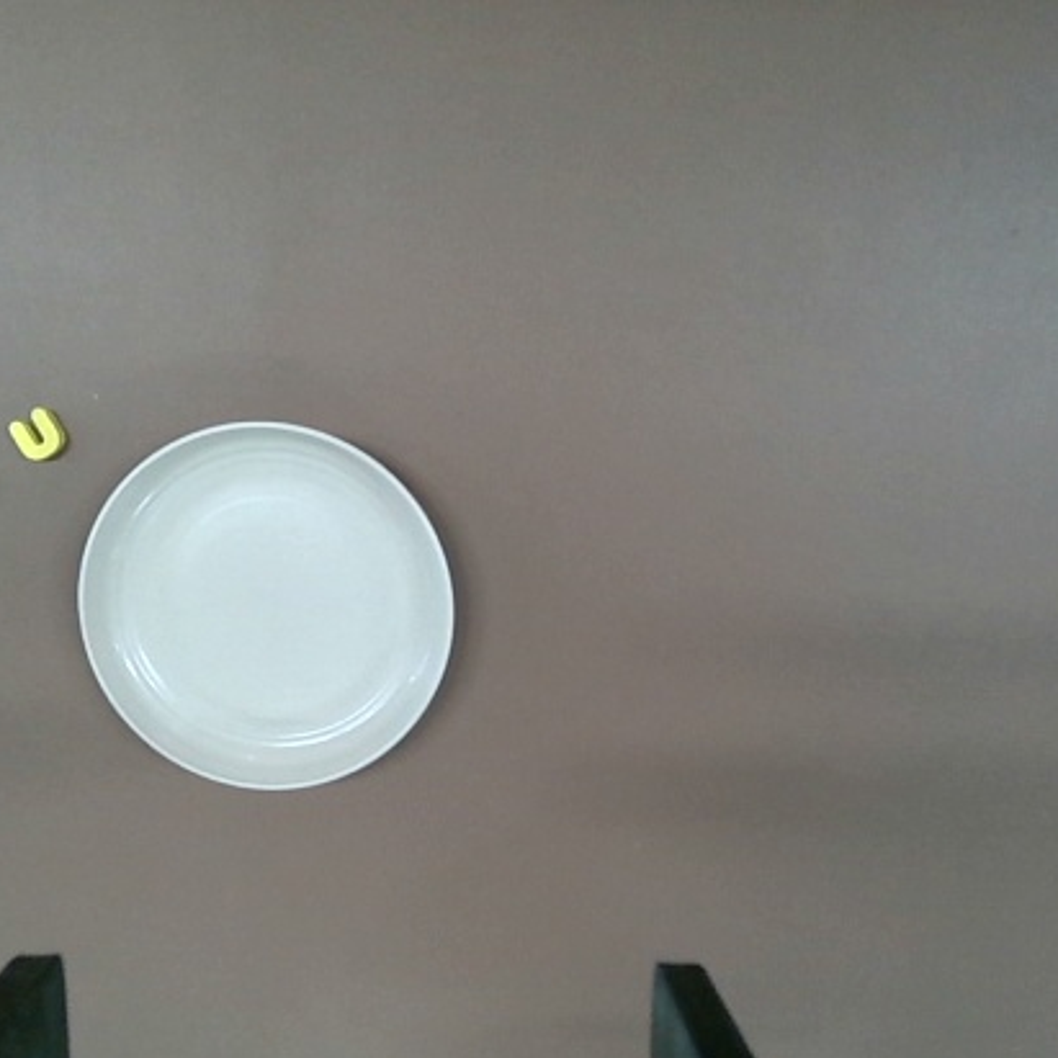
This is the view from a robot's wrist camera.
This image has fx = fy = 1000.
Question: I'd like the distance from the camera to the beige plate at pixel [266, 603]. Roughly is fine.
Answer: Measured from the camera, the beige plate at pixel [266, 603] is 21in away.

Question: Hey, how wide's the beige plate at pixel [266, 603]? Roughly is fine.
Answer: Side to side, the width of the beige plate at pixel [266, 603] is about 8in.

